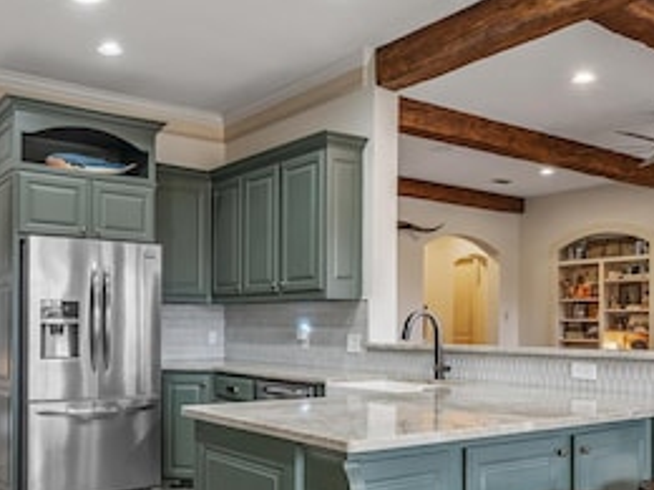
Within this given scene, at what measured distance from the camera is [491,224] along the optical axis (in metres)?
10.3

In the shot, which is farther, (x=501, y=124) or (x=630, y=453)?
(x=501, y=124)

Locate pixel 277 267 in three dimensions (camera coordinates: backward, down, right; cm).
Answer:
(-523, 18, -36)

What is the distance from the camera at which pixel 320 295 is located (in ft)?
16.0

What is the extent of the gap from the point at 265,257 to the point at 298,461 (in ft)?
10.9

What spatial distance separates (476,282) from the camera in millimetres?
12006

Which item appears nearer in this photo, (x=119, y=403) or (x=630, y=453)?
(x=630, y=453)

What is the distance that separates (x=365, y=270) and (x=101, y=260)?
1.76 metres

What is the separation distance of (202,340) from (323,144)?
2.12 m

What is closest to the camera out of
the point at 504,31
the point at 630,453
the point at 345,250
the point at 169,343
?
the point at 630,453

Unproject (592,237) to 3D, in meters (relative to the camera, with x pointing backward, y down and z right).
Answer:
(-9.80, -0.05, 3.35)

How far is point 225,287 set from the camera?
571 centimetres

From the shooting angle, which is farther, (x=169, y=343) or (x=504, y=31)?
(x=169, y=343)

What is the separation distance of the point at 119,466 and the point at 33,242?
1.60m

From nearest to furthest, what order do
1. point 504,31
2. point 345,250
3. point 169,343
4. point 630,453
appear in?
point 630,453, point 504,31, point 345,250, point 169,343

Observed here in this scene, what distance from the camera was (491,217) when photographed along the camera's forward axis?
10315 mm

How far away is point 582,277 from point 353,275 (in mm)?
5998

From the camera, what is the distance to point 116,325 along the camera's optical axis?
488cm

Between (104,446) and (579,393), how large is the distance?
3.02 m

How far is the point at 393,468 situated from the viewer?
2220mm

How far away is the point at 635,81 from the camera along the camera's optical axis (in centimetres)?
572

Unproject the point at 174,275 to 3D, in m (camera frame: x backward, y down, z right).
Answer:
(-5.76, 0.25, -1.22)

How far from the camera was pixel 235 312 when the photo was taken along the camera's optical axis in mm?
6189
